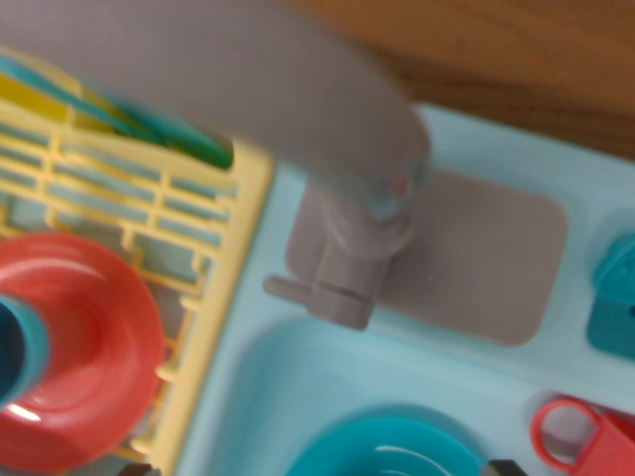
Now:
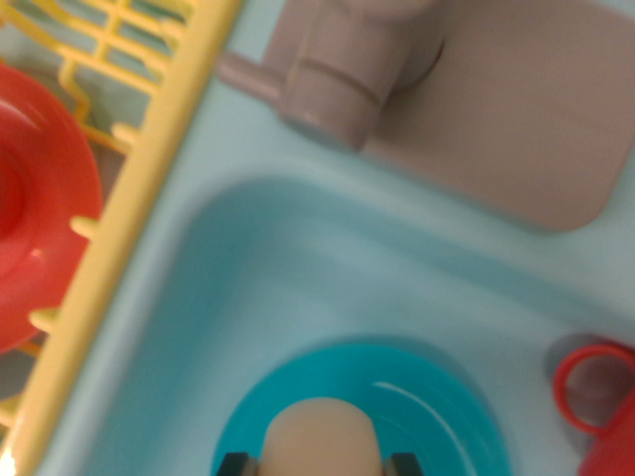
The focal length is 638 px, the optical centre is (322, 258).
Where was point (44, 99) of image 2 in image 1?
[110, 258]
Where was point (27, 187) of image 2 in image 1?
[104, 326]
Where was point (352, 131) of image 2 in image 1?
[358, 323]
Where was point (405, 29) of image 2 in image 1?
[385, 259]
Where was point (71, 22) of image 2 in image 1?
[126, 202]
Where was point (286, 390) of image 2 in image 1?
[323, 461]
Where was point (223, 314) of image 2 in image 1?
[266, 405]
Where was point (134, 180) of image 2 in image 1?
[201, 339]
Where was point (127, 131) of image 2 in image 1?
[192, 301]
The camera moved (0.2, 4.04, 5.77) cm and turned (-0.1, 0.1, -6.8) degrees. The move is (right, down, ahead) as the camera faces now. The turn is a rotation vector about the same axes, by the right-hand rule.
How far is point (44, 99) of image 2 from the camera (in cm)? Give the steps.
Match in image 1: (110, 258)
Lens distortion: small
With the camera's turn undone = (110, 258) rotated by (0.1, -0.1, 6.8) degrees = (110, 232)
Parallax in y = 232 - 99 = 133 px
Pixels from centre = 232 - 258 = -26 px
Depth = (focal length * move down - pixels from centre * move ahead) / parallax = (638 * 4.04 - (-26) * 5.77) / 133 = (2577.52 - (-150.02)) / 133 = 2727.54 / 133 = 20.5 cm
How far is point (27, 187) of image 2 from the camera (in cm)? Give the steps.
Match in image 1: (104, 326)
Lens distortion: small
With the camera's turn undone = (104, 326) rotated by (0.1, -0.1, 6.8) degrees = (96, 299)
Parallax in y = 299 - 187 = 112 px
Pixels from centre = 299 - 258 = 41 px
Depth = (focal length * move down - pixels from centre * move ahead) / parallax = (638 * 4.04 - 41 * 5.77) / 112 = (2577.52 - 236.57) / 112 = 2340.95 / 112 = 20.9 cm
